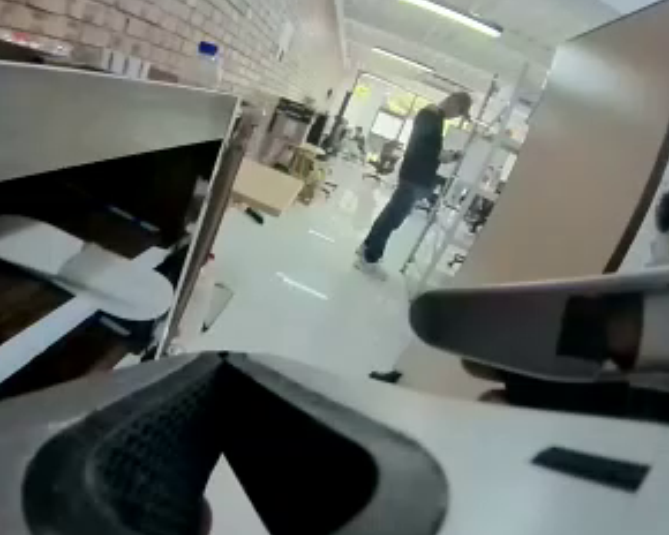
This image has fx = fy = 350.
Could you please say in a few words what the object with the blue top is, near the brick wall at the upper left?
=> A clear bottle
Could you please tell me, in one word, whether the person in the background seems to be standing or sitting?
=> Standing
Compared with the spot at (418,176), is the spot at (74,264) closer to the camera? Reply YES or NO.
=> YES
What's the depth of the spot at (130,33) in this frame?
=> 2.4 feet
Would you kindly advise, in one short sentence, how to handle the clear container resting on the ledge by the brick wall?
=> Grip it gently around its sides and keep it upright.
